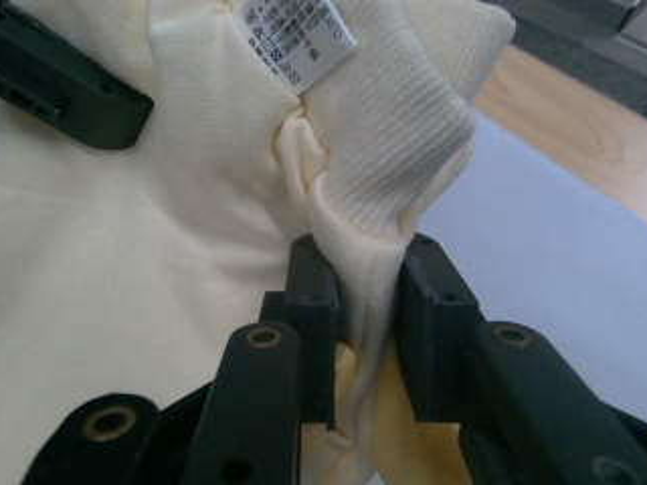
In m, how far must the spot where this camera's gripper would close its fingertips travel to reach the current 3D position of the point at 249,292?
0.032

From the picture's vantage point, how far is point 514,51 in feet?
1.071

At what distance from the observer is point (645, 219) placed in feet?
0.824

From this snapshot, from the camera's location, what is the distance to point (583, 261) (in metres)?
0.214

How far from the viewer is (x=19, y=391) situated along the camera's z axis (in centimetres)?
12.8

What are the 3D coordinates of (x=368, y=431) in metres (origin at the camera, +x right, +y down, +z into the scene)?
(0.009, 0.039, 0.091)

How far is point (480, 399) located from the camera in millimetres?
69

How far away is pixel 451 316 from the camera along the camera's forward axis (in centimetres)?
7.5

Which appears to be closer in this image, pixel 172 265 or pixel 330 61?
pixel 330 61

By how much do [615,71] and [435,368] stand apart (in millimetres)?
1448

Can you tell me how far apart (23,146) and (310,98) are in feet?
0.399

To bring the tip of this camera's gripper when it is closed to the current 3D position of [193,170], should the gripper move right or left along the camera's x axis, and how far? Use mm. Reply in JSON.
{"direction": "left", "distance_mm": 42}

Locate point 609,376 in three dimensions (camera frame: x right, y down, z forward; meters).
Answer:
(0.122, 0.057, 0.187)

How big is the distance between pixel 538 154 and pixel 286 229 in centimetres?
19.5

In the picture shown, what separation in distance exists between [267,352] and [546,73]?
0.332m

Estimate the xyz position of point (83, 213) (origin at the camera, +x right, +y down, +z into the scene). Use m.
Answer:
(-0.080, -0.010, 0.145)

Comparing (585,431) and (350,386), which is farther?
(350,386)

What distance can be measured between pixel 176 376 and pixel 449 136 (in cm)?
11.4

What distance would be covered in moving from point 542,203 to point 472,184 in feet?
0.123

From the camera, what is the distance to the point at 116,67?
0.132m

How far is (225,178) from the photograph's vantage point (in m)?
0.111

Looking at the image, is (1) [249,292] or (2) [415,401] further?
(1) [249,292]

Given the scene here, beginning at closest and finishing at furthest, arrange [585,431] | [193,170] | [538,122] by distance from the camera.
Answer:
[585,431]
[193,170]
[538,122]

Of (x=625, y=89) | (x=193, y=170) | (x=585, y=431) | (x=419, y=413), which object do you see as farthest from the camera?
(x=625, y=89)

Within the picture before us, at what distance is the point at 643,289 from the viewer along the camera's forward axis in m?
0.207

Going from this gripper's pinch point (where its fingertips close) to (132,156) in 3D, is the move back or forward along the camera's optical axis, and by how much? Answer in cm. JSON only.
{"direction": "forward", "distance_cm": 3.0}

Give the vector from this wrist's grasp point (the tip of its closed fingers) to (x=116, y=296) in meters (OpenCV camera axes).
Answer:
(-0.075, 0.011, 0.028)
